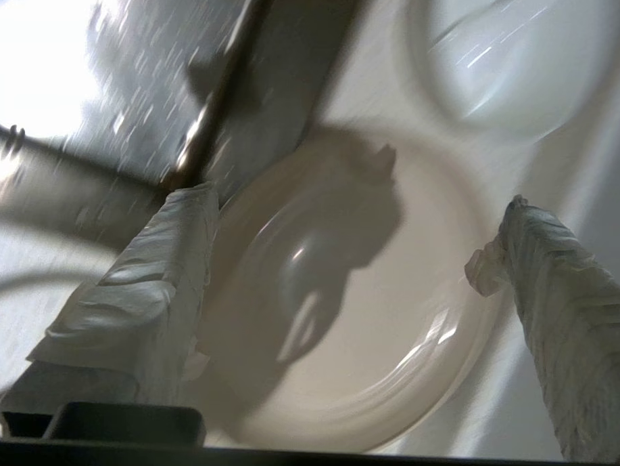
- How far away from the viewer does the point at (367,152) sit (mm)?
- Approximately 245 mm.
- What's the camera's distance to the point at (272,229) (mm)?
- It's about 232 mm away.
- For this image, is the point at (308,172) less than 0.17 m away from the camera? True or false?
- False.
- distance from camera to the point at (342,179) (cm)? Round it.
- Somewhere near 24 cm.
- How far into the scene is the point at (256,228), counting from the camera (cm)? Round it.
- I'd estimate 23 cm.
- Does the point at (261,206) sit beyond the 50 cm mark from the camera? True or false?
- False.
